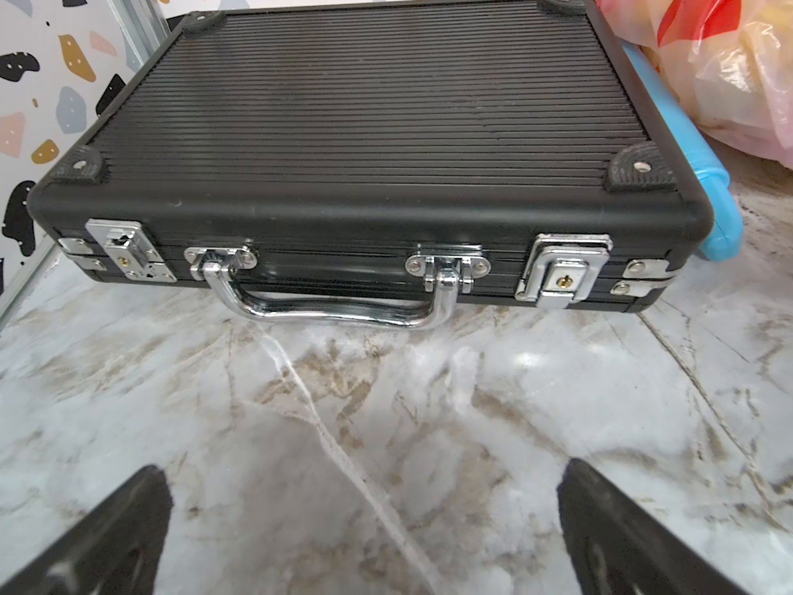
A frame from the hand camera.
**Question:** what's the side-to-side gap from the fingers to the black case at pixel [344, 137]
**Answer:** left 0.9 cm

**Question:** Up or down, going by the wrist camera, to point the end effector at the black case?
A) up
B) down
**Answer:** A) up

**Question:** sideways offset the handle at pixel [348, 312] vs gripper
**Answer:** left 0.7 cm

**Question:** how much further forward from the fingertips to the handle at pixel [348, 312]
A) 23.4 cm
B) 14.4 cm
C) 8.9 cm
D) 5.5 cm
**Answer:** C) 8.9 cm

**Question:** Along the viewing direction, how far away is the black case?
A) 18.2 cm
B) 27.1 cm
**Answer:** A) 18.2 cm

